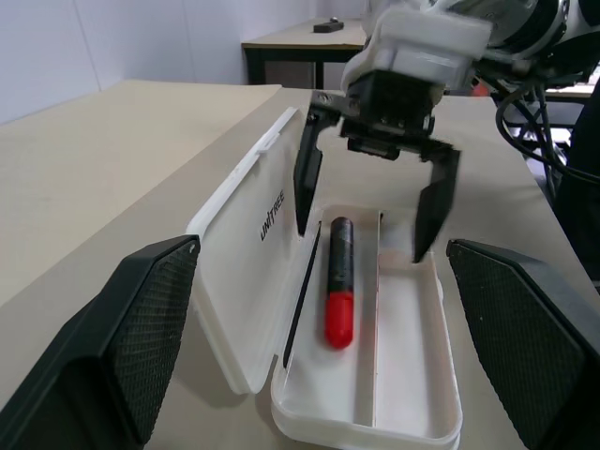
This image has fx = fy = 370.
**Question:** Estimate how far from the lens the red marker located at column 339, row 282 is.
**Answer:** I'd say 24.3 centimetres.

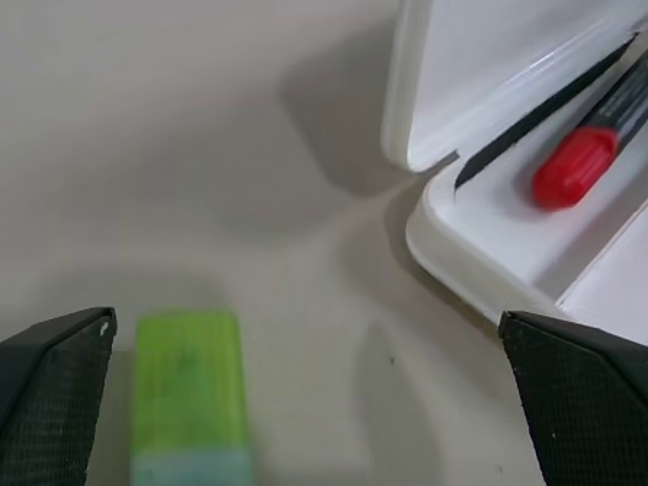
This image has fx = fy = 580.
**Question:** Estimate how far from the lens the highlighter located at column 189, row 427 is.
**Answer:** I'd say 11.4 centimetres.

